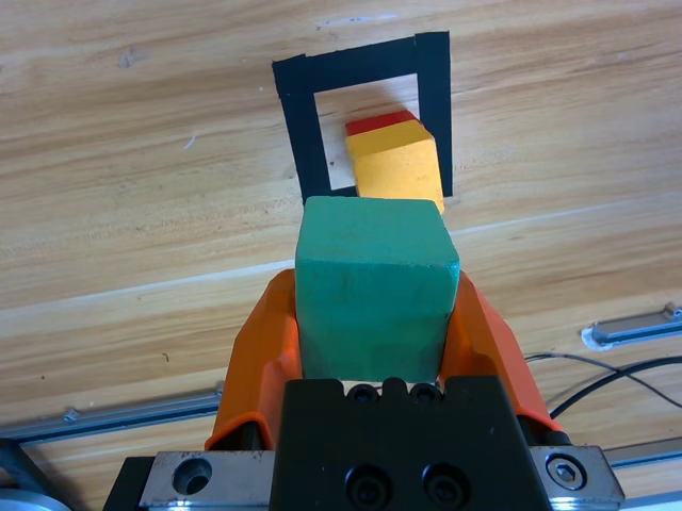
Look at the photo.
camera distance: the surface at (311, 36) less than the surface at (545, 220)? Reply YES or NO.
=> YES.
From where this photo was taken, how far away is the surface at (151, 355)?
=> 0.340 m.
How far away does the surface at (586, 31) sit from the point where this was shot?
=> 0.242 m.
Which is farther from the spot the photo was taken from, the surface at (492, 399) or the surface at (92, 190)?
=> The surface at (92, 190).
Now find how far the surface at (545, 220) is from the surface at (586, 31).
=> 0.123 m.
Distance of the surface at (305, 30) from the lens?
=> 0.232 m.
